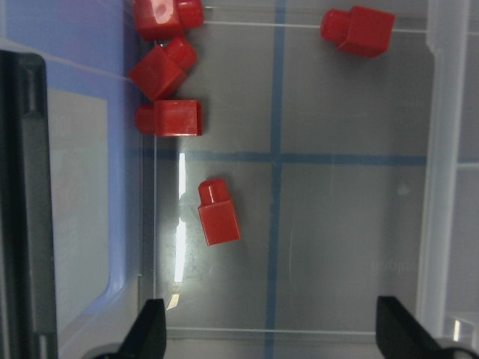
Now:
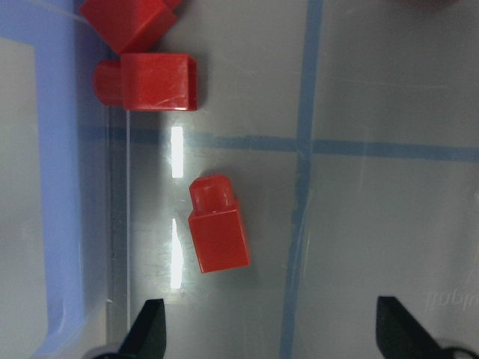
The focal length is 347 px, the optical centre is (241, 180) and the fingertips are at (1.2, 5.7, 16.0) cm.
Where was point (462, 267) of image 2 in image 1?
[394, 242]
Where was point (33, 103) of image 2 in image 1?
[105, 134]
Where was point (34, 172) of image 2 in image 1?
[104, 176]
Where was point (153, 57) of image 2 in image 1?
[174, 103]
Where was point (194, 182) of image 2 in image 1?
[201, 184]
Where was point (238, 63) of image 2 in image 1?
[228, 103]
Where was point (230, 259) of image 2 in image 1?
[226, 234]
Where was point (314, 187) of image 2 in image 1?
[285, 187]
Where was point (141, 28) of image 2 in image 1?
[167, 84]
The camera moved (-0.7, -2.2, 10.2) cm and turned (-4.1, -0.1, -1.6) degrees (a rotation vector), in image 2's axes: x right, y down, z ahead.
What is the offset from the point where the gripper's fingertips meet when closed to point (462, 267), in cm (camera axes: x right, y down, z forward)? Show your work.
Same point in image 1: (394, 242)
Lens distortion: small
Without the rotation = (394, 242) rotated by (4.1, 0.1, 1.6) degrees = (392, 221)
Disparity in x = 392 - 462 = -70 px
Pixels from centre = 392 - 241 = 151 px
Depth = (focal length * move right - pixels from centre * move ahead) / disparity = (347 * (-0.7) - 151 * 10.2) / (-70) = (-242.9 - 1540.2) / (-70) = -1783.1 / (-70) = 25.5 cm
Right of the camera = (x - centre x) * depth / focal length = (462 - 241) * 25.5 / 347 = 16.2 cm
Down from the camera = (y - centre y) * depth / focal length = (267 - 180) * 25.5 / 347 = 6.4 cm
Offset = (right, down, depth) - fingertips = (16.2, 6.4, 25.5) - (1.2, 5.7, 16.0) = (15.0, 0.7, 9.5) cm
If I closed now, would that point be between the fingertips? no
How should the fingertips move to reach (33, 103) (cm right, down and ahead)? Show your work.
Same point in image 1: (105, 134)
Lens distortion: small
Without the rotation = (105, 134) rotated by (4.1, 0.1, 1.6) degrees = (106, 105)
Disparity in x = 106 - 33 = 73 px
Pixels from centre = 106 - 241 = -135 px
Depth = (focal length * move right - pixels from centre * move ahead) / disparity = (347 * (-0.7) - (-135) * 10.2) / 73 = (-242.9 - (-1377)) / 73 = 1134.1 / 73 = 15.5 cm
Right of the camera = (x - centre x) * depth / focal length = (33 - 241) * 15.5 / 347 = -9.3 cm
Down from the camera = (y - centre y) * depth / focal length = (103 - 180) * 15.5 / 347 = -3.4 cm
Offset = (right, down, depth) - fingertips = (-9.3, -3.4, 15.5) - (1.2, 5.7, 16.0) = (-10.5, -9.1, -0.5) cm
If I closed now, would that point be between the fingertips? no
